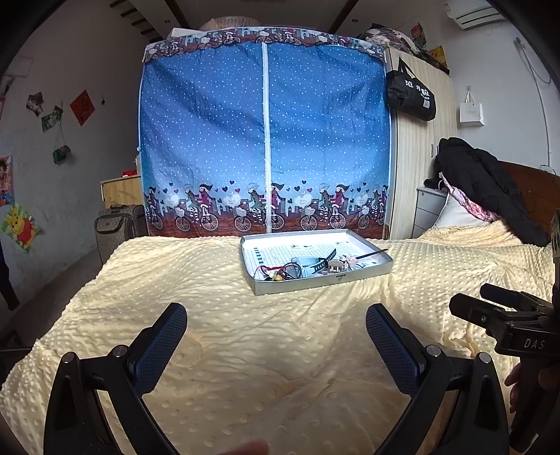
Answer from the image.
* **Euclidean distance the yellow dotted bedspread at [265, 350] to the point at [342, 409]:** 12.9 cm
* **farther-by the point at [120, 101] vs the yellow dotted bedspread at [265, 350]:** 150.7 cm
* **the point at [154, 97] z distance from camera:** 91.0 cm
